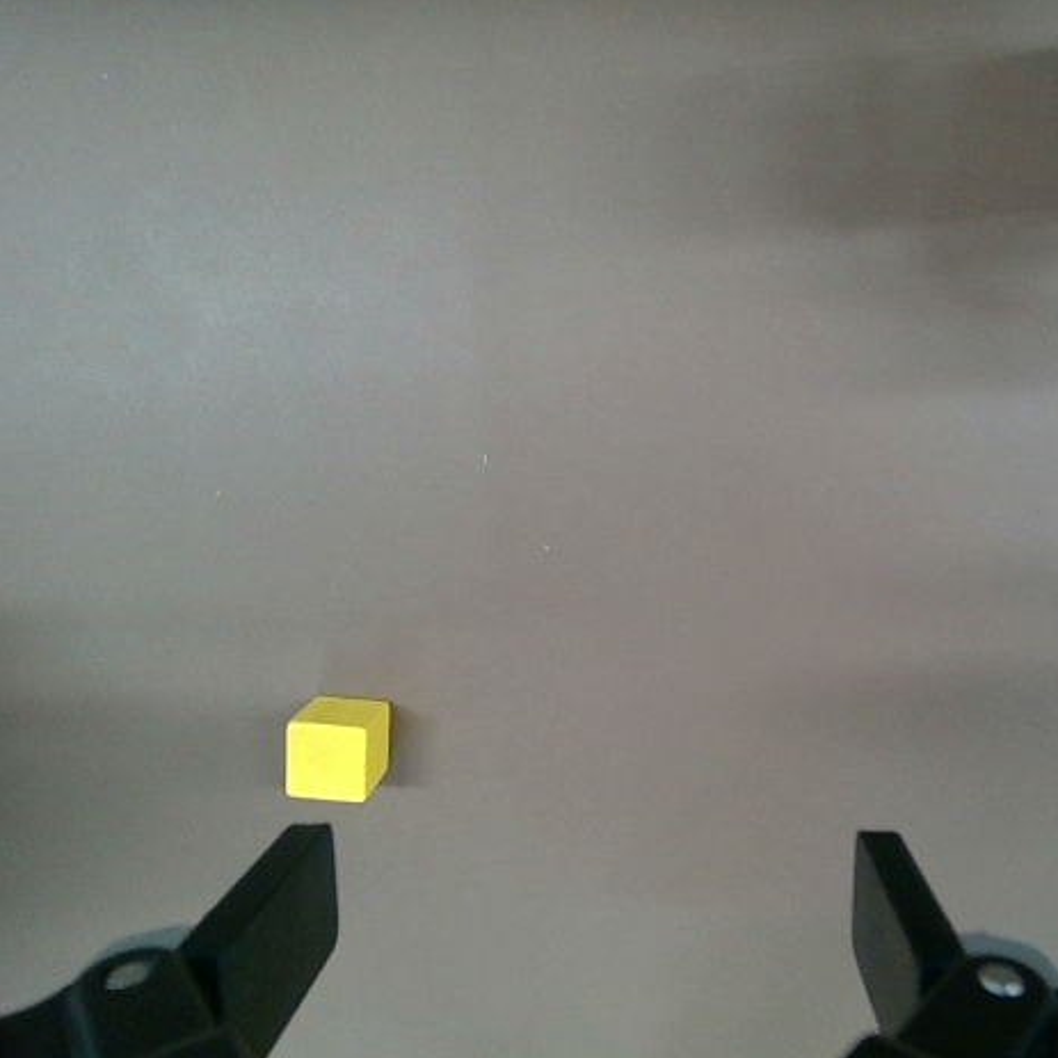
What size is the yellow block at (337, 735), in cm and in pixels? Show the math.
Actual span ≈ 6.4 cm
Opposite edges: (333, 801), (340, 698)
Apparent span = √((340 − 333)² + (801 − 698)²) = 103 px
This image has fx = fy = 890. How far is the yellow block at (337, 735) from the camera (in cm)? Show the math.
Depth = focal length × actual span ÷ apparent span = 890 × 6.4 ÷ 103 = 55.3 cm
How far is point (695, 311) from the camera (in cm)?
54.3
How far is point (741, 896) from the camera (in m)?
0.604
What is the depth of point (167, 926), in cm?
61.0
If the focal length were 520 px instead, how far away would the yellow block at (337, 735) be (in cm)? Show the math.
Depth = focal length × actual span ÷ apparent span = 520 × 6.4 ÷ 103 = 32.3 cm
